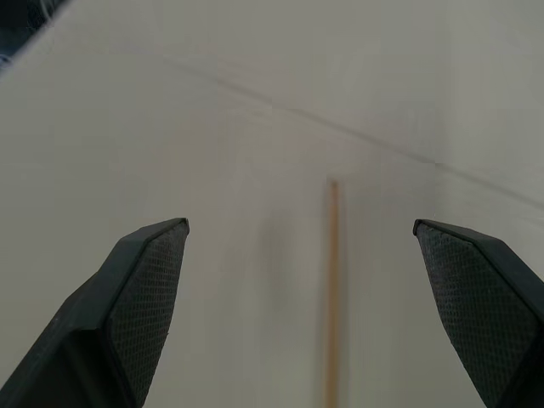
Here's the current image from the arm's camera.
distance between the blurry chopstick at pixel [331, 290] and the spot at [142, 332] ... 12.4 cm.
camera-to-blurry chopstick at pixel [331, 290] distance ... 17.6 cm.
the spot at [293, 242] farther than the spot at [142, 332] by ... 11.8 cm.
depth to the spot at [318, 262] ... 18.2 cm.
